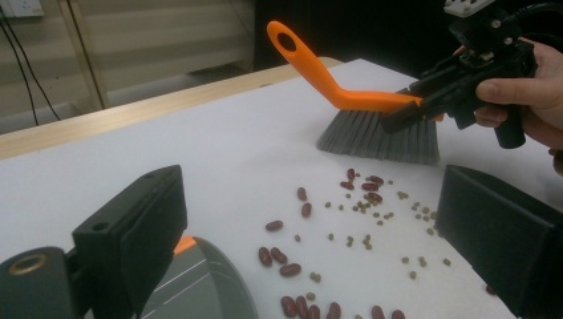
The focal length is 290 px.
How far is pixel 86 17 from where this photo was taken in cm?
113.8

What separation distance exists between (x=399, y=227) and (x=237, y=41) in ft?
5.206

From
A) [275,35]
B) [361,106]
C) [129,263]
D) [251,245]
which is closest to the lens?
[129,263]

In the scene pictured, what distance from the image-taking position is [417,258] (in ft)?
0.768

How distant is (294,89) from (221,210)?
0.289 meters

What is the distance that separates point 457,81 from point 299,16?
1.250 m

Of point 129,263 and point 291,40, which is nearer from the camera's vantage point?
point 129,263

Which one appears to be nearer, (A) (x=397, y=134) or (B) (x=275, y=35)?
(B) (x=275, y=35)

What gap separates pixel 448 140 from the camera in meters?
0.391

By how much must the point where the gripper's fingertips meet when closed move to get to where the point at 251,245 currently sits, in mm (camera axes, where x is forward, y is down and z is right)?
(120, 63, -34)

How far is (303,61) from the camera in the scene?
268mm

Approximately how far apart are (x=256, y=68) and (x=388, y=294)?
62.33 inches

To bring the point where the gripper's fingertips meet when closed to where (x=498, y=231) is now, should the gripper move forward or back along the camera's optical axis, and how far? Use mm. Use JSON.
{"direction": "back", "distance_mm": 43}

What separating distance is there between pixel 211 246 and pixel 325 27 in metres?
1.296

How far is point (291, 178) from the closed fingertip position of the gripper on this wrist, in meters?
0.189

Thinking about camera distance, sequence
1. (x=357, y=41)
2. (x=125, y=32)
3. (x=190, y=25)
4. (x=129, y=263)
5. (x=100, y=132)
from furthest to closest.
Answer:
1. (x=190, y=25)
2. (x=125, y=32)
3. (x=357, y=41)
4. (x=100, y=132)
5. (x=129, y=263)

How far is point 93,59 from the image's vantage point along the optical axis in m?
1.218

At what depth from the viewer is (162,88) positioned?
4.978 ft

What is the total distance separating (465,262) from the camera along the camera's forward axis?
23.4cm

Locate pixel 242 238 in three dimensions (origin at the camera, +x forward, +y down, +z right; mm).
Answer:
(237, 66, -31)

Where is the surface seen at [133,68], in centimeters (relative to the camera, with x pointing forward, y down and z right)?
(134.5, -42.6, -69.1)

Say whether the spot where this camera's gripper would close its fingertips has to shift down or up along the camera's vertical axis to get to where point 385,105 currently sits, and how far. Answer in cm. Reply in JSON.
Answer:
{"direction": "up", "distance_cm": 6.2}

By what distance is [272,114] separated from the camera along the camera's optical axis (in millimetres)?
409

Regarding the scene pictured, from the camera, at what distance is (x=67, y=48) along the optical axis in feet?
3.699

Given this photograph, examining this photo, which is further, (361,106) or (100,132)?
(100,132)

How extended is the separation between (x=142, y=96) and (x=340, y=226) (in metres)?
1.461

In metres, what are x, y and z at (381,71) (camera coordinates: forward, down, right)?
(0.590, -0.181, 0.209)
